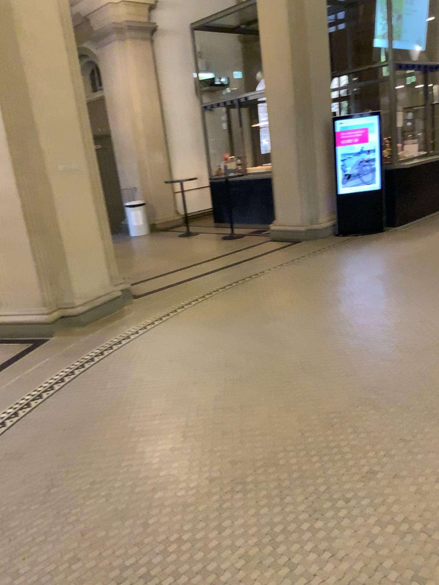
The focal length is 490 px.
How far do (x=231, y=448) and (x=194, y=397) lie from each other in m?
0.65

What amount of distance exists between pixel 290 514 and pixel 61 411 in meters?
1.79

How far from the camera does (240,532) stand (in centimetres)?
206

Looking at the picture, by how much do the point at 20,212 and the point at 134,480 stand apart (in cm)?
310

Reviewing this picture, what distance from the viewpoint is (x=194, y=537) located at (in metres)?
2.06

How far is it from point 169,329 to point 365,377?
6.44ft

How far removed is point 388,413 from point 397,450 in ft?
1.13

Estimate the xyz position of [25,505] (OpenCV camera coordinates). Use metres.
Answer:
(-0.95, 1.08, 2.40)

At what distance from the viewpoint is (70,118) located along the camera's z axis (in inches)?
189

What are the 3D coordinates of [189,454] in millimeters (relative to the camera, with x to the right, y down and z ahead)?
(-154, 906, 2621)

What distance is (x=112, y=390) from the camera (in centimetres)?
347

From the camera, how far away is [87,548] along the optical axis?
208cm

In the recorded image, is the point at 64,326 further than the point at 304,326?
Yes

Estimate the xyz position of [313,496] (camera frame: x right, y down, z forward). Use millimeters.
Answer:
(428, 948, 2205)

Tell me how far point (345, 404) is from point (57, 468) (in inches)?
66.1

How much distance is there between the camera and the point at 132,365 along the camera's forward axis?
3.87m

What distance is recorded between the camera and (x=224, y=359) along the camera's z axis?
3.78 metres

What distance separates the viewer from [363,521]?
79.8 inches

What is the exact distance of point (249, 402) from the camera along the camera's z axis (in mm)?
3088
